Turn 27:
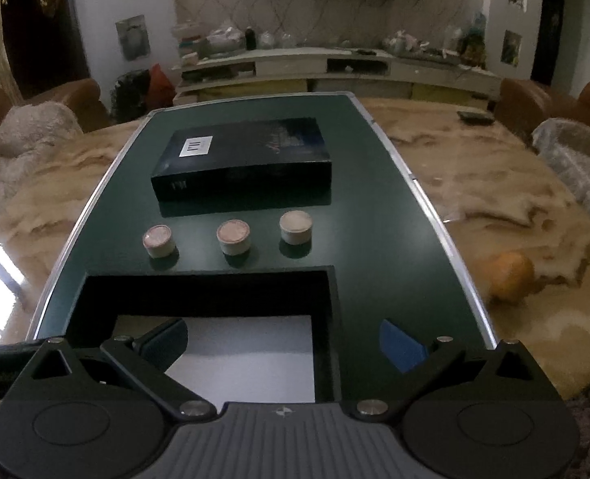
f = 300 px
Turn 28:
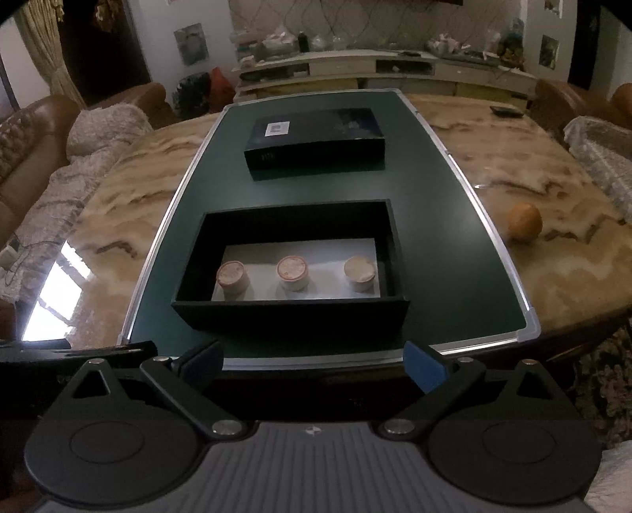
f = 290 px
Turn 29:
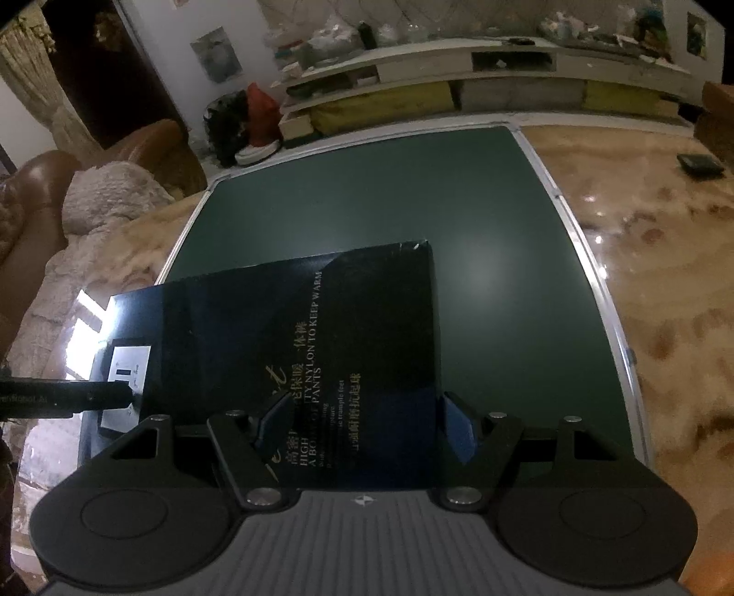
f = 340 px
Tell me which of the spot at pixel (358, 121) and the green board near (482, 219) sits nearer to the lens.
The green board near (482, 219)
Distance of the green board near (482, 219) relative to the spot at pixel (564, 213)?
9.8 cm
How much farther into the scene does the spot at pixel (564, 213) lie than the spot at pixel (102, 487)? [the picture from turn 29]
28.0 cm
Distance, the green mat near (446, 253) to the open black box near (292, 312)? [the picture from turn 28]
23.4 cm
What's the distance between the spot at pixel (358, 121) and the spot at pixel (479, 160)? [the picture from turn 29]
138.4 cm
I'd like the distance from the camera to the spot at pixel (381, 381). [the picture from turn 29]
14.2 cm
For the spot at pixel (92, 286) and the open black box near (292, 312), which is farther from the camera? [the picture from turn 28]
The spot at pixel (92, 286)
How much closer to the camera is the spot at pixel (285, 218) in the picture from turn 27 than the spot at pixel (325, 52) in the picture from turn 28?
132.1 cm
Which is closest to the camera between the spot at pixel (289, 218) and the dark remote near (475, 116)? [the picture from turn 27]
The spot at pixel (289, 218)
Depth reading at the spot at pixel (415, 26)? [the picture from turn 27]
172.2 cm
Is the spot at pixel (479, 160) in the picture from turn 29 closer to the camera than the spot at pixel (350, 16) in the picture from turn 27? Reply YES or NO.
YES
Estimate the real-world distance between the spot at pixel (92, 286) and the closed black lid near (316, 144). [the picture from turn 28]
49.9 cm
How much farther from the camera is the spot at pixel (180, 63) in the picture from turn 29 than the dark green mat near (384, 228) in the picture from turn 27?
102.0 cm
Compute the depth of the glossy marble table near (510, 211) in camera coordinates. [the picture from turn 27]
44.1 cm
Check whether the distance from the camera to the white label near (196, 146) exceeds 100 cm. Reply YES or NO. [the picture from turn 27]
NO
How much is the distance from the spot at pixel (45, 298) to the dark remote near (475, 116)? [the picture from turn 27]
104.7 cm
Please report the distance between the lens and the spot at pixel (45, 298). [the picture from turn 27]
30.9 cm
